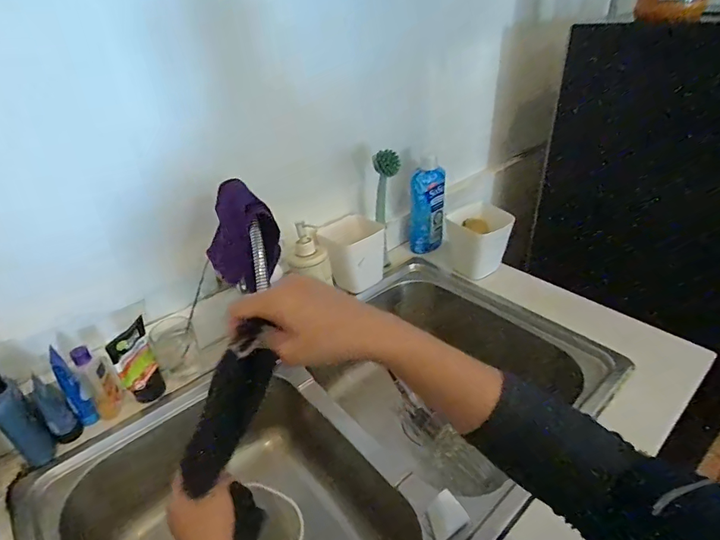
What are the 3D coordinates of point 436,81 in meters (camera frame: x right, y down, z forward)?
(0.196, -0.481, 1.063)

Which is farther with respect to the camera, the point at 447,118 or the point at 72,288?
the point at 447,118

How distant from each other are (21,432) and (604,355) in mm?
873

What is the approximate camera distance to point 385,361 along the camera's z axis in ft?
1.08

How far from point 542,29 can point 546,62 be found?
0.09 meters

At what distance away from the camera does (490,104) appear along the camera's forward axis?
1.09 meters

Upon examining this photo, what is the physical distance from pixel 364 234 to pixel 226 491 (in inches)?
21.92

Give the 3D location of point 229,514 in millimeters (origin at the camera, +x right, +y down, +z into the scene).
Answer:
(-135, 252, 428)

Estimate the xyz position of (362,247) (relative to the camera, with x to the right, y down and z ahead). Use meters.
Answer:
(0.006, -0.047, 0.852)

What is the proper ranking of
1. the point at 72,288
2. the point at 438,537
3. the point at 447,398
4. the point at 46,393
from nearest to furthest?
the point at 447,398
the point at 438,537
the point at 46,393
the point at 72,288

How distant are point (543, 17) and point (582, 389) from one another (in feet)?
3.19

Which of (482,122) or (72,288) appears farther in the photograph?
(482,122)

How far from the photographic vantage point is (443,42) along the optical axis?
3.303 ft

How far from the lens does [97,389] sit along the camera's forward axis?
61.9cm

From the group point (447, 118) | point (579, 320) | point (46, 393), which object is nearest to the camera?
point (46, 393)

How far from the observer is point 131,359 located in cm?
63.1

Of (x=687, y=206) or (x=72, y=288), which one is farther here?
(x=72, y=288)

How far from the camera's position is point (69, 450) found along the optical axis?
0.60 meters

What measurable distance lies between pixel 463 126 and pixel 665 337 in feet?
2.21

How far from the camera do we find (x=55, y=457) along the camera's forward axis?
591 millimetres

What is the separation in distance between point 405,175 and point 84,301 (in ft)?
2.27

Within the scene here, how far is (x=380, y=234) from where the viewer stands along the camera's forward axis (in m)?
0.86

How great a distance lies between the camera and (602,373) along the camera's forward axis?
678 mm
